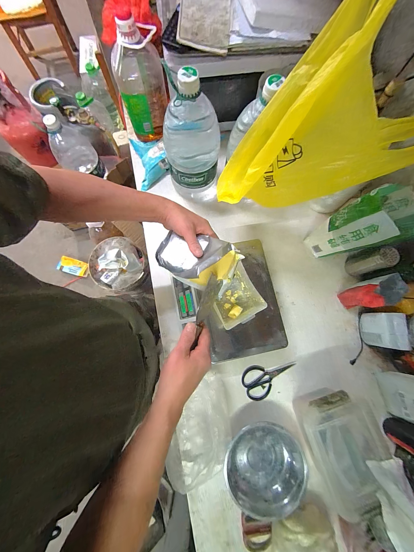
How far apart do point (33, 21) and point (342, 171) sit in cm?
249.1

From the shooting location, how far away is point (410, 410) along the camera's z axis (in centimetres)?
56.6

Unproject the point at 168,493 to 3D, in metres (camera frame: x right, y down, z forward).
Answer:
(-0.189, 1.065, 1.004)

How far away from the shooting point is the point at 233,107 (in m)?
0.757

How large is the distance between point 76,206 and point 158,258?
16.9cm

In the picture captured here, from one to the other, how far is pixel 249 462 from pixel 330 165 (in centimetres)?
82.2

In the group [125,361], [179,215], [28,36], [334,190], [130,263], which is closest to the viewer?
[125,361]

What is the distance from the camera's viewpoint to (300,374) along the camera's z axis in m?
0.657

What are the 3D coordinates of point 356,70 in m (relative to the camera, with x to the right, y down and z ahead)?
(0.210, -0.288, 0.287)

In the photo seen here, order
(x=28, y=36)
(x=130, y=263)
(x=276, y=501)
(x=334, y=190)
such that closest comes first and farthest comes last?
(x=334, y=190) < (x=276, y=501) < (x=130, y=263) < (x=28, y=36)

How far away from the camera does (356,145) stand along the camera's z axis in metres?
0.384

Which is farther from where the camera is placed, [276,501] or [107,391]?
[276,501]

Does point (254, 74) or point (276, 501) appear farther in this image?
point (254, 74)

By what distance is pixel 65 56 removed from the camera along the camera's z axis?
169.7 centimetres

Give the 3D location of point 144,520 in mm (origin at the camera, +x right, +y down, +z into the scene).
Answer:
(-81, 318, 267)

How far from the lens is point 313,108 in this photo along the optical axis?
355 mm

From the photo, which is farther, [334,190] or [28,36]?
[28,36]

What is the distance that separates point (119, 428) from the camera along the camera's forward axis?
30.5 cm

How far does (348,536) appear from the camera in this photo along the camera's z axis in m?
0.525

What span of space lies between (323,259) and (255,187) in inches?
15.63

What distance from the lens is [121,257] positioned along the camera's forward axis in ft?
3.683

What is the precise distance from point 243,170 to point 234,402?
2.160 feet

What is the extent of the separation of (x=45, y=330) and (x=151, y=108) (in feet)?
2.505
